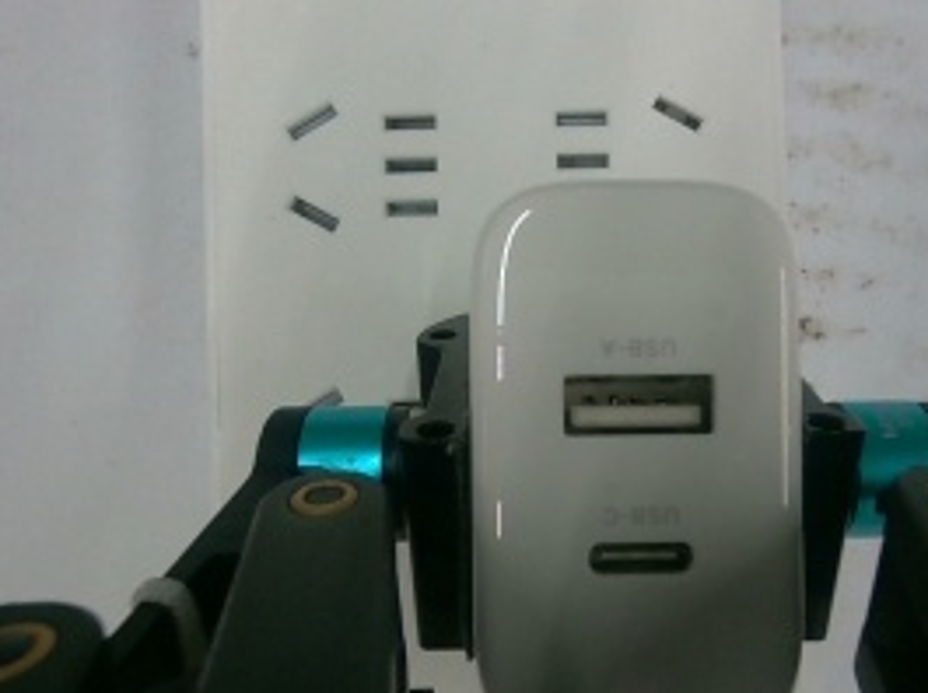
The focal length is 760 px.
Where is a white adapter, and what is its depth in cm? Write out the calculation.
Pixel: (635, 348)
Opposite edges: (476, 465), (798, 460)
Span in the image = sqrt((798 - 476)^2 + (465 - 460)^2) = 322 px
Real span ≈ 3.5 cm
Distance = focal length * real span / span in the image = 760 * 3.5 / 322 = 8.3 cm
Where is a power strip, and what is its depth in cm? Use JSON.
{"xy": [397, 110], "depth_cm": 11.1}
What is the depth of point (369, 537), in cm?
7.2
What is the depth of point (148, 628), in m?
0.070
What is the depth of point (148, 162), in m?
0.140
